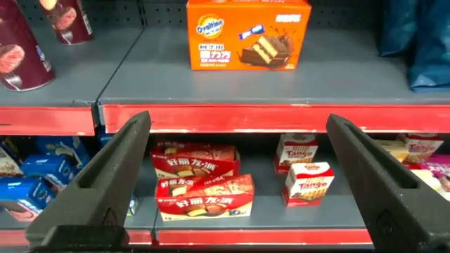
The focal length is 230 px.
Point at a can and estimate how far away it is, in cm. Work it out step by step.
Location: (65, 11)
Endpoints: (51, 26), (84, 12)
Size in pixels = √((84 - 51)² + (26 - 12)²) = 36 px
Real size ≈ 6.6 cm
Distance from the camera = focal length × real size / size in pixels = 230 × 6.6 / 36 = 42.2 cm
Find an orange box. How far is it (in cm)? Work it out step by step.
Location: (246, 32)
Endpoints: (188, 35), (304, 35)
Size in pixels = 304 - 188 = 116 px
Real size ≈ 17.9 cm
Distance from the camera = focal length × real size / size in pixels = 230 × 17.9 / 116 = 35.5 cm
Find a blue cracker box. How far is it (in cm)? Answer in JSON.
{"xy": [27, 196], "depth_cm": 52.5}
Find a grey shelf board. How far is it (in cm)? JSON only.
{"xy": [86, 62], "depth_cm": 41.2}
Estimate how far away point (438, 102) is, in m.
0.33
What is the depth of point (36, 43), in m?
0.34
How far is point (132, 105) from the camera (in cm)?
32.6
